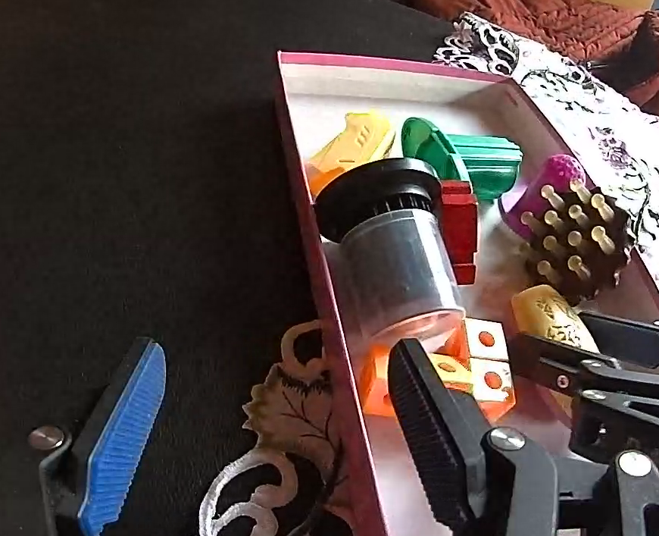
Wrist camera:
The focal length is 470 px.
| the round black table at <21, 147> depth (from camera) | 22.9 centimeters |
| point <327, 230> depth from viewpoint | 19.8 centimeters |
| point <171, 135> rearward offset from point <82, 197> | 4.0 centimeters |
| depth to point <473, 317> | 21.9 centimeters |
| depth of point <158, 113> | 26.9 centimeters |
| point <392, 261> distance from lens | 17.7 centimeters |
| straight-line distance the round black table at <21, 147> to point <327, 230> | 19.4 centimeters |
| Euclidean distance point <579, 155> to point <158, 113> | 32.2 centimeters |
